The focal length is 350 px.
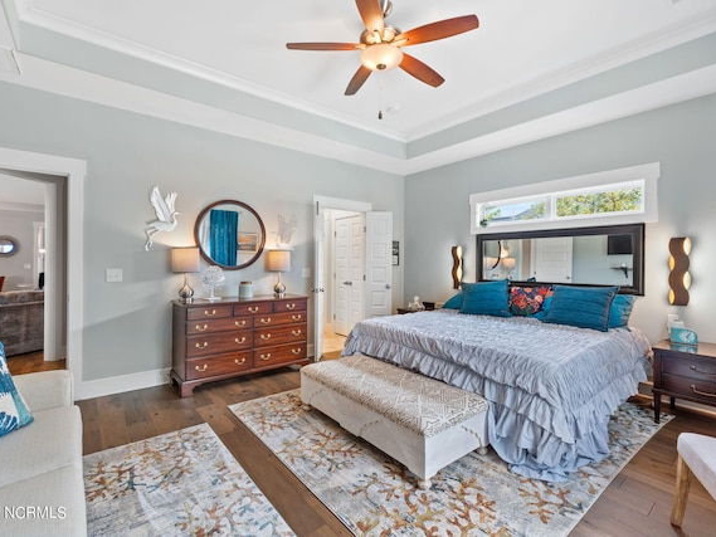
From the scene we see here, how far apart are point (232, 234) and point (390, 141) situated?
2.49m

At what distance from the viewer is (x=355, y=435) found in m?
2.60

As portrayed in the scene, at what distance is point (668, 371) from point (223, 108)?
4.57 m

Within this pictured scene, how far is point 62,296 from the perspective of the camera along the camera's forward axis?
4.51 metres

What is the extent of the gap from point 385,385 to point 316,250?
255 centimetres

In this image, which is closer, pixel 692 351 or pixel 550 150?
pixel 692 351

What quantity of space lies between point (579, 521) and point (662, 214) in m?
2.97

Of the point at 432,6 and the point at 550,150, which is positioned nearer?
the point at 432,6

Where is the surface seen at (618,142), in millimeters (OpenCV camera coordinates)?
(2663, -1287, 3646)

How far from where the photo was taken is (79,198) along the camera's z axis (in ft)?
10.8

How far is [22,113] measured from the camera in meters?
3.06

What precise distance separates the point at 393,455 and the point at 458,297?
2.64 metres

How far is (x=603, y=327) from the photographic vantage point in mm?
3128

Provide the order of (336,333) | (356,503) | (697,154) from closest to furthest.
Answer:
(356,503) < (697,154) < (336,333)

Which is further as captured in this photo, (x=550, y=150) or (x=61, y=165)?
(x=550, y=150)

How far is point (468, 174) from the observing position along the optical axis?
197 inches

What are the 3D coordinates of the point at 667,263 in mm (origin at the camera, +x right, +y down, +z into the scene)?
(2909, -48, 3355)

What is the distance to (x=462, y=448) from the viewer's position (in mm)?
2254

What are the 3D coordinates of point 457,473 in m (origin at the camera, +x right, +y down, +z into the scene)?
(0.62, 1.28, 2.22)

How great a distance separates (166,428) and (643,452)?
3502 millimetres

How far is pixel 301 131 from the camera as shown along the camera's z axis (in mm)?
4066

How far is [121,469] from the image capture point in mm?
2224

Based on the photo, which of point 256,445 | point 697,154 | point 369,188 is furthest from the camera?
point 369,188
